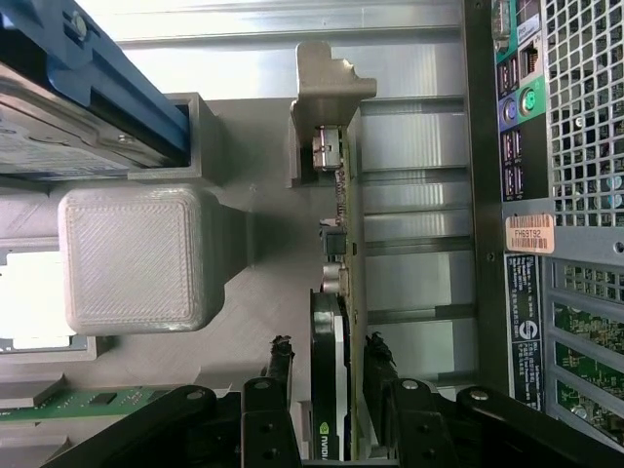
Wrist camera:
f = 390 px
the gpu @ 341,282 observed depth: 5.5 inches
depth offset the point at 553,383 relative to the point at 340,416: 2.6 inches
closest between the point at 74,385 and the point at 278,372: the point at 278,372
the gpu @ 341,282 / the point at 398,80 distance: 5.4 inches
the point at 74,385 → the point at 340,416 length: 6.2 inches
the point at 24,396 distance to camera: 7.4 inches
viewer distance to the point at 261,363: 8.4 inches
the point at 398,80 z-depth: 8.5 inches
